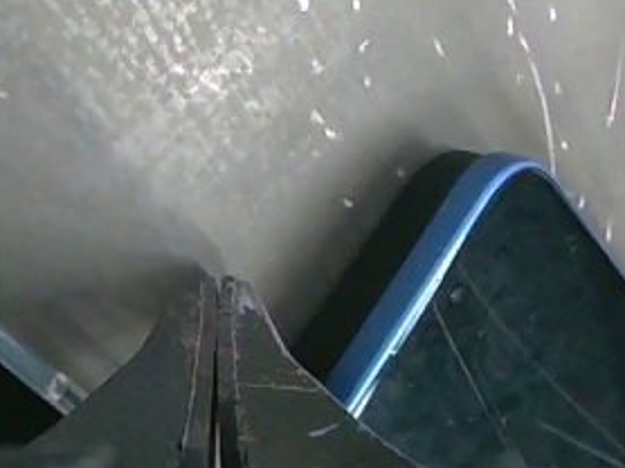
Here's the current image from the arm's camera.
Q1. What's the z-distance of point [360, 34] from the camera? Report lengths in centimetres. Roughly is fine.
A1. 15 centimetres

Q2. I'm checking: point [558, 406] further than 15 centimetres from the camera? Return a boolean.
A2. True

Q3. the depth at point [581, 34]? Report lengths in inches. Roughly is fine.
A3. 7 inches

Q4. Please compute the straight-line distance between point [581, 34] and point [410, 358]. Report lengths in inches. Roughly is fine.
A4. 3 inches

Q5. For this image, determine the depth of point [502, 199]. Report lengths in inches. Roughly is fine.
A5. 6 inches

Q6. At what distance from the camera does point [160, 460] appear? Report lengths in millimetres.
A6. 75 millimetres

